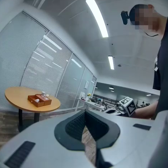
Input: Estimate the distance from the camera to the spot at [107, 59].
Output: approx. 3.11 m
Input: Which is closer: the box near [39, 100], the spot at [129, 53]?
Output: the box near [39, 100]
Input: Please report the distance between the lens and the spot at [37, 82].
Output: approx. 1.20 m
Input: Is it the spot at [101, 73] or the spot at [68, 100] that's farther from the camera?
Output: the spot at [101, 73]
